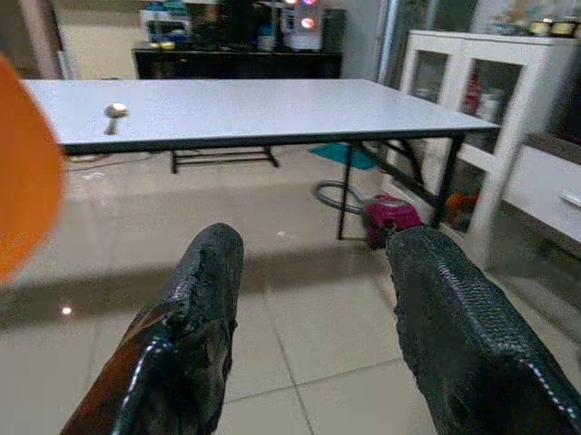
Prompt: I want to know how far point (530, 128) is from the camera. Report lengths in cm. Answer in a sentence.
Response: Measured from the camera, point (530, 128) is 112.6 cm away.

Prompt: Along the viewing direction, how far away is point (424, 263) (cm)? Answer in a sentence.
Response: From the lens, point (424, 263) is about 7.7 cm away.

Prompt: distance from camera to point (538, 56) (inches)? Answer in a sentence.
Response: The distance from the camera to point (538, 56) is 41.3 in.

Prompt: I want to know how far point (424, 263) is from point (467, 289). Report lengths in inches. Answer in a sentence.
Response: distance from point (424, 263) to point (467, 289) is roughly 0.5 in

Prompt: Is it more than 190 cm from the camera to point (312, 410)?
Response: No

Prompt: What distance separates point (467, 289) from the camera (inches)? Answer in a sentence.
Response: The camera sees point (467, 289) at a depth of 2.6 in.

